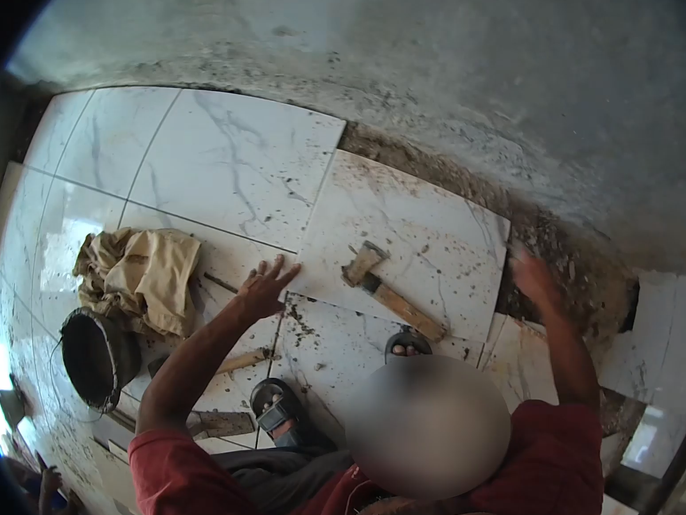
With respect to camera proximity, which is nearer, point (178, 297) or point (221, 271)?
point (178, 297)

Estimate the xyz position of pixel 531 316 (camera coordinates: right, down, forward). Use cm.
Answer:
(56.7, 17.9, 66.7)

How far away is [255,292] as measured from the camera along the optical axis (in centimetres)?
44.8

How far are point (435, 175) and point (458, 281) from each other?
0.271m

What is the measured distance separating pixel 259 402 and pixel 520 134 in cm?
76.8

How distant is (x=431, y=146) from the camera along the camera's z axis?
60.6 centimetres

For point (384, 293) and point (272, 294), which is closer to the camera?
point (272, 294)

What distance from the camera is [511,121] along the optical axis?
1.196 feet

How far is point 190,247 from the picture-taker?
0.511m

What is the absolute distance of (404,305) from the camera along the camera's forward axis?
56.4cm

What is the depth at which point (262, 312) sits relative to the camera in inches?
18.03

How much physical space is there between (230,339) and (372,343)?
32.3 cm

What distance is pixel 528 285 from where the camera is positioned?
44.3 centimetres

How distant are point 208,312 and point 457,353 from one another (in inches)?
23.90

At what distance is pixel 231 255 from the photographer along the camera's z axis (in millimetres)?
569

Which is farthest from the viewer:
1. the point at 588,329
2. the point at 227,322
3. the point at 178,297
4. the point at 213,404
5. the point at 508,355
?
the point at 588,329

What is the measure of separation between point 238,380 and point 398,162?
641 millimetres

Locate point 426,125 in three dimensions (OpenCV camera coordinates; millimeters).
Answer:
(171, -286, 517)

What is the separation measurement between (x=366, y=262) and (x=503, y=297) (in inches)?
15.88

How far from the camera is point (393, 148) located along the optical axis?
634 millimetres

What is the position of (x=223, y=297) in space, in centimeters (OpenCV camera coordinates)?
(-27.1, 8.8, 57.0)

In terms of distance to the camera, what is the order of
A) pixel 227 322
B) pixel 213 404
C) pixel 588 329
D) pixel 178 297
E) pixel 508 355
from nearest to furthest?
1. pixel 227 322
2. pixel 178 297
3. pixel 213 404
4. pixel 508 355
5. pixel 588 329
